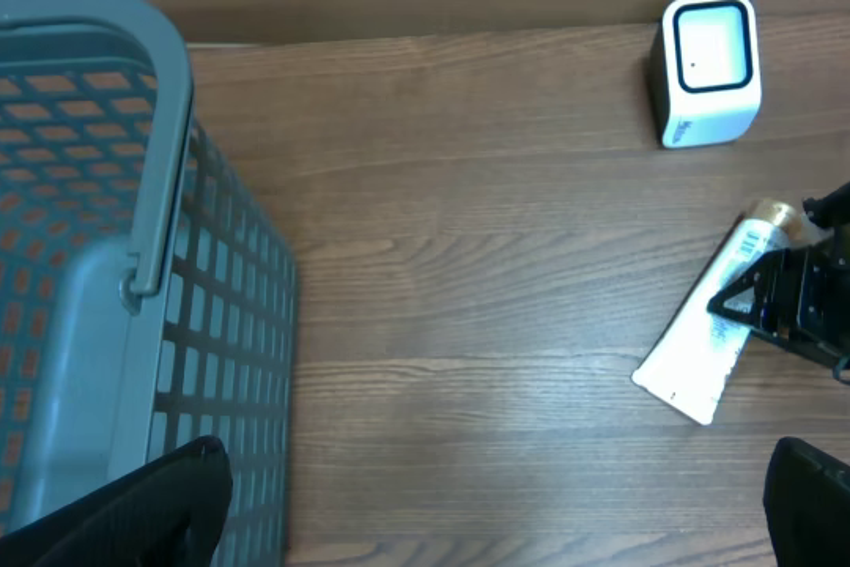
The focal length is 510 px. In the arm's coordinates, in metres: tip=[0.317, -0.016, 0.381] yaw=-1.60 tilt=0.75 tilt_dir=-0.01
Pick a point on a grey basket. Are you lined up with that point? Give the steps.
Grey basket: pixel (142, 289)
Going straight down, the gripper lands at: (494, 445)
Gap right in the picture ≈ -0.156 m
Gap up in the picture ≈ 0.066 m
Picture right, in the arm's axes = (cos(yaw), sin(yaw)) = (cos(-1.60), sin(-1.60)) = (-0.029, -1.000)
Picture up, in the arm's axes = (-sin(yaw), cos(yaw)) = (1.000, -0.029)
Move = gap right × picture right + gap up × picture up = -0.156 × (-0.029, -1.000) + 0.066 × (1.000, -0.029) = (0.071, 0.154) m
Goal = tip + move = (0.317, -0.016) + (0.071, 0.154) = (0.388, 0.138) m
Distance to move = √(0.071² + 0.154²) = 0.170 m
Lined up (within 0.02 m)? 0.170 ≥ 0.02, so no
